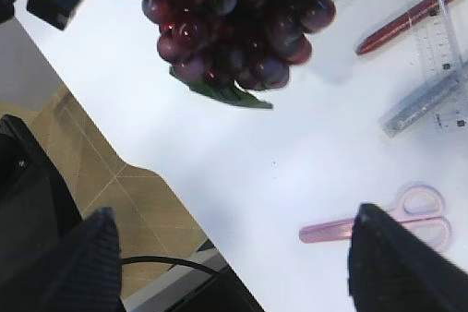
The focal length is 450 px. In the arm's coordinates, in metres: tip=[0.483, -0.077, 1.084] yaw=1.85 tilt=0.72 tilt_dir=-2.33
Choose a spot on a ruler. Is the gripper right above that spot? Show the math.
Ruler: at (438, 40)
Where the gripper would land: (366, 207)
Offset right in the image ≈ 0.067 m
Offset up in the image ≈ 0.143 m
Image right, in the arm's axes = (cos(yaw), sin(yaw)) = (cos(1.85), sin(1.85)) = (-0.276, 0.961)
Image up, in the arm's axes = (-sin(yaw), cos(yaw)) = (-0.961, -0.276)
Move = offset right · image right + offset up · image up = 0.067 · (-0.276, 0.961) + 0.143 · (-0.961, -0.276) = (-0.156, 0.025) m
Target = tip + move = (0.483, -0.077) + (-0.156, 0.025) = (0.327, -0.052) m
Length of the move = √((-0.156)² + 0.025²) = 0.158 m
Lined up (within 0.02 m)? 0.158 ≥ 0.02, so no
